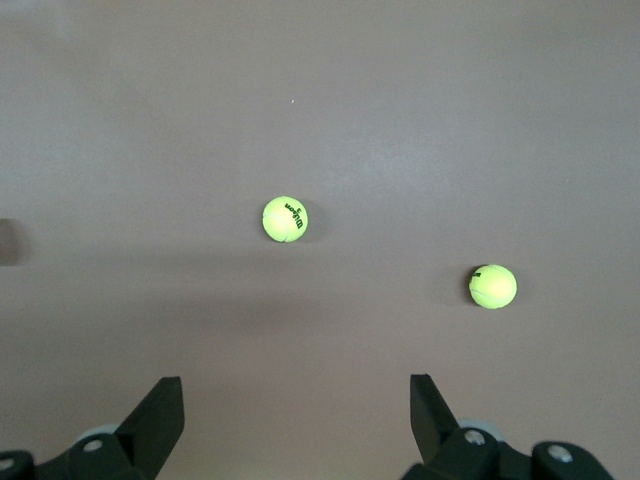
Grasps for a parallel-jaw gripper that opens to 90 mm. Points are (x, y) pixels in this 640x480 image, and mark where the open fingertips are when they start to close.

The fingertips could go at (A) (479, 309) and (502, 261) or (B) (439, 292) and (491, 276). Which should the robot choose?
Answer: A

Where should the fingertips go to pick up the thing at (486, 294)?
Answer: [[476, 309], [503, 260]]

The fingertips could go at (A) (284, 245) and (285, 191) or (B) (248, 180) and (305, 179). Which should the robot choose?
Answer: A

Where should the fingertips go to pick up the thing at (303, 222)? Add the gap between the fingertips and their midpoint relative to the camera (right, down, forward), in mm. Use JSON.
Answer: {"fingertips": [[271, 193], [300, 244]], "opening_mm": 88, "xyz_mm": [-55, -34, 588]}

